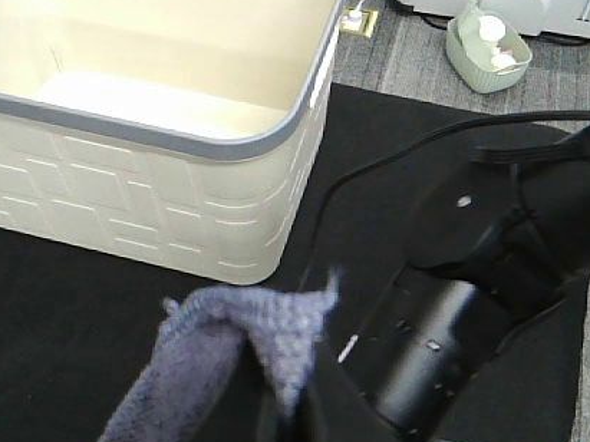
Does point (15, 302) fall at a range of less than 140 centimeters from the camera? Yes
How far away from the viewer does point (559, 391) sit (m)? 0.575 meters
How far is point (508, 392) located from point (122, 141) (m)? 0.358 meters
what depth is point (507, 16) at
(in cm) 184.4 centimeters
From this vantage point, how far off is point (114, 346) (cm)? 59.8 centimeters
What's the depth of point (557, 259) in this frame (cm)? 33.2 centimeters
